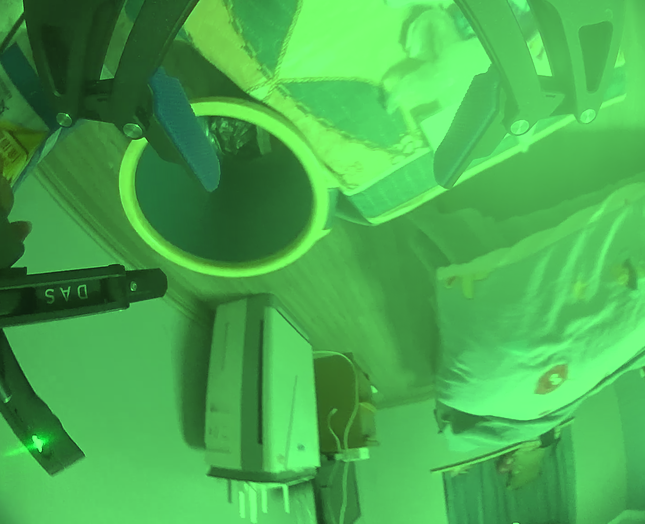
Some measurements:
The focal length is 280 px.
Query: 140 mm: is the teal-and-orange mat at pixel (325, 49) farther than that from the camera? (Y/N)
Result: Y.
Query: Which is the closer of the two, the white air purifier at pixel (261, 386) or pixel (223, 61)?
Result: Pixel (223, 61).
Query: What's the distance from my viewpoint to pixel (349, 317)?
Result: Around 1084 mm.
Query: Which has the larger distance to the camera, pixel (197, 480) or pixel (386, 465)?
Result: Pixel (386, 465).
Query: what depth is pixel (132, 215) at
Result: Around 299 mm.
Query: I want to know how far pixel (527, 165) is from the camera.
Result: Around 552 mm.
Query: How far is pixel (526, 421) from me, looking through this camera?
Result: Around 436 mm.
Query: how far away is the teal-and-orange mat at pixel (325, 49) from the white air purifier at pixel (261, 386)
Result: Around 772 mm.
